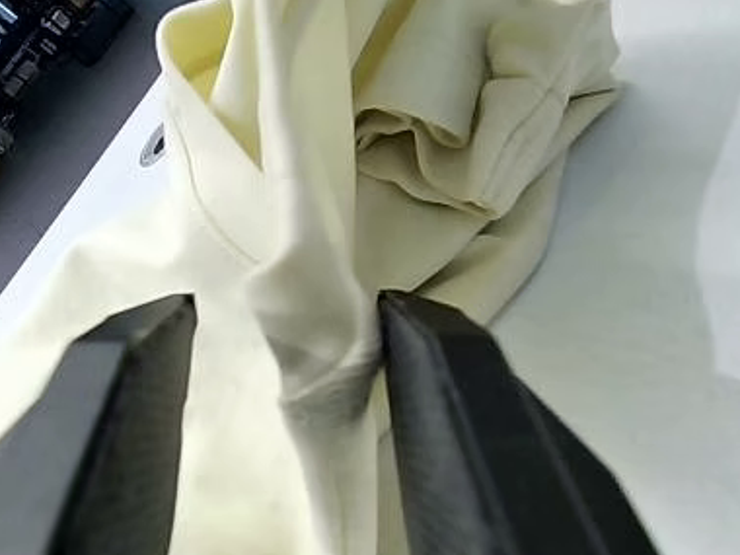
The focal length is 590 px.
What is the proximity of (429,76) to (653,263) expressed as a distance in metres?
0.070

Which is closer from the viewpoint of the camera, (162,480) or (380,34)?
(162,480)

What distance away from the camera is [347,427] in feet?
0.316

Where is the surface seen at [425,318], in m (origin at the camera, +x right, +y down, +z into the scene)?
(0.007, 0.006, 0.080)

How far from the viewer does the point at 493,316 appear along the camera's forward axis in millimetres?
164

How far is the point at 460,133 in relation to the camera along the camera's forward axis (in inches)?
6.17

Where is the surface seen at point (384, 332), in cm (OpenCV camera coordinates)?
(0.2, 0.8, 9.0)

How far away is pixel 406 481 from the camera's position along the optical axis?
8.0cm

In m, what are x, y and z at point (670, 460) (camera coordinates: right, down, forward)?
(0.056, 0.035, 0.114)

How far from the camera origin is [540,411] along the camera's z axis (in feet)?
0.218

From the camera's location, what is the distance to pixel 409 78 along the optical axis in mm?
149

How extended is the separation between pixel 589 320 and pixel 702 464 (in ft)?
0.140

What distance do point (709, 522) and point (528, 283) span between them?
74 millimetres

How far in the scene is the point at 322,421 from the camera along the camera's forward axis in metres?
0.095

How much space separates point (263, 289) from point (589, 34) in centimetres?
13.0

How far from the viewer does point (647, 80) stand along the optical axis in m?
0.183

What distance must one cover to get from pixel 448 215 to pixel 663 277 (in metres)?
0.055

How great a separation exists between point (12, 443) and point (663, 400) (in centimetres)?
11.6

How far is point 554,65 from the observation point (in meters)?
0.164
